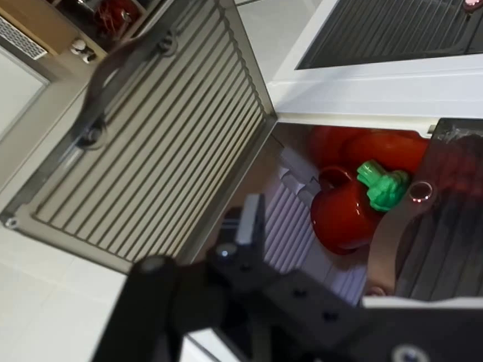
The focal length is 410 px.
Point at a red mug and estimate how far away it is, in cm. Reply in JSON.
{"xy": [344, 217], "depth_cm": 50.0}
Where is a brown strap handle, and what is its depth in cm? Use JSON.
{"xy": [386, 247], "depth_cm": 25.6}
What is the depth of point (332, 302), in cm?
8.8
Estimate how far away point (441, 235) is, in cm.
25.4
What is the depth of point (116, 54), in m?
0.254
